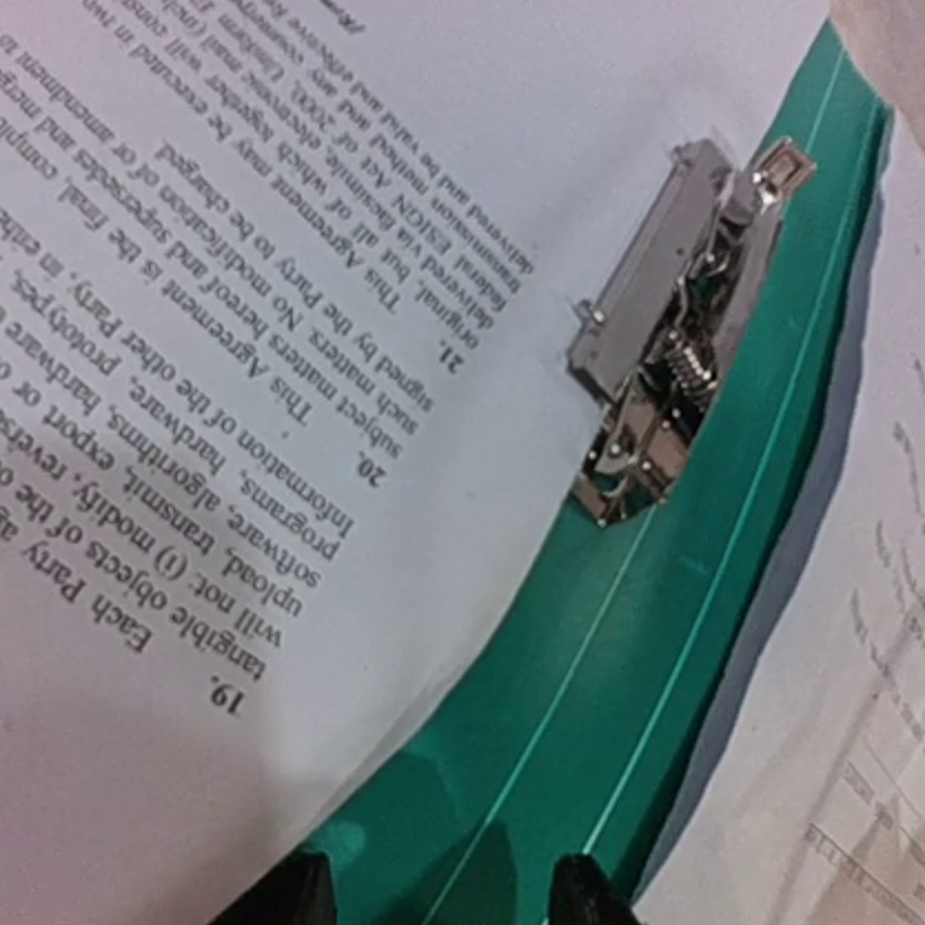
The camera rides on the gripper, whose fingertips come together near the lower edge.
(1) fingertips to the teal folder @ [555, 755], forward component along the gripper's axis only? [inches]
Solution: 1
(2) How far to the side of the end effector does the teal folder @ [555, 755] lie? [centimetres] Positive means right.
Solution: +2
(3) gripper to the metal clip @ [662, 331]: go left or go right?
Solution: right
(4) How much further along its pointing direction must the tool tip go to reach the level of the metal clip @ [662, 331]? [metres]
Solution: 0.06
